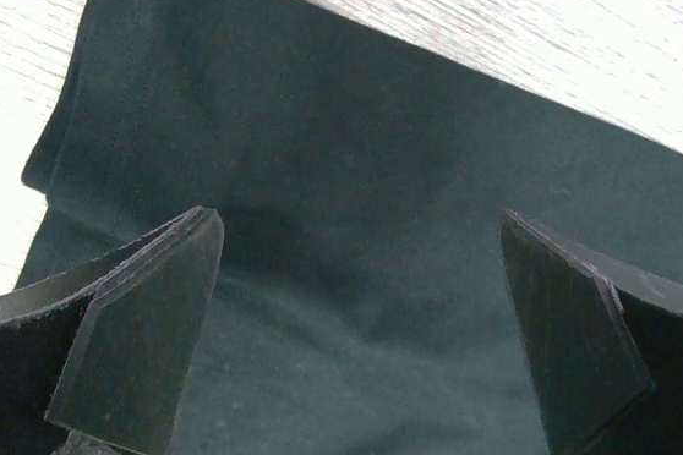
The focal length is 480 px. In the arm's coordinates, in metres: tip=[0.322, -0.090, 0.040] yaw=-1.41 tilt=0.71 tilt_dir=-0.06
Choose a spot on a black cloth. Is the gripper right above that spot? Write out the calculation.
Black cloth: at (361, 162)
Spot straight below the gripper: (347, 203)
Error right in the picture ~ 0.004 m
Error up in the picture ~ 0.014 m
Picture right, in the arm's axes = (cos(yaw), sin(yaw)) = (cos(-1.41), sin(-1.41)) = (0.160, -0.987)
Picture up, in the arm's axes = (-sin(yaw), cos(yaw)) = (0.987, 0.160)
Move = error right * picture right + error up * picture up = 0.004 * (0.160, -0.987) + 0.014 * (0.987, 0.160) = (0.014, -0.002) m
Goal = tip + move = (0.322, -0.090) + (0.014, -0.002) = (0.336, -0.092) m
Distance to move = sqrt(0.014**2 + (-0.002)**2) = 0.014 m
Lined up (within 0.02 m)? 0.014 < 0.02, so yes
